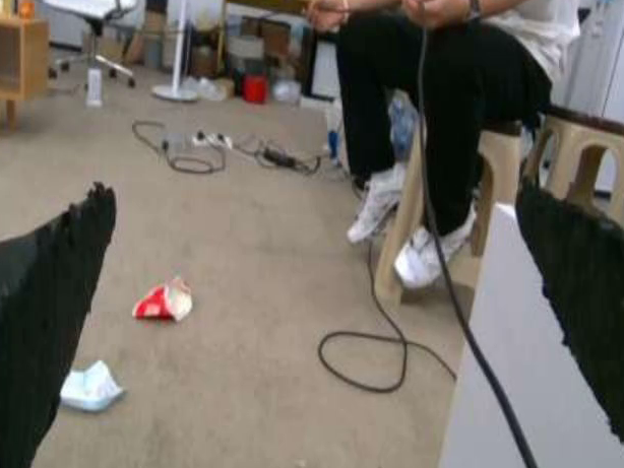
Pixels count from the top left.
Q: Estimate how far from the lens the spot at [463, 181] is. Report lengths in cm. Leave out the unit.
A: 125.3
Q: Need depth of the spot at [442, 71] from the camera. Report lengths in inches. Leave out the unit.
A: 45.9
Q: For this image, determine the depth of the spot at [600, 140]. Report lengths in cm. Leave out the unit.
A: 219.4
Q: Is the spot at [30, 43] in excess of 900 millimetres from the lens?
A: Yes
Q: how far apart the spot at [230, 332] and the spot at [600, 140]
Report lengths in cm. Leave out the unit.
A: 180.9
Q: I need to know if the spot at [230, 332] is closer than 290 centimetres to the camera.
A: Yes
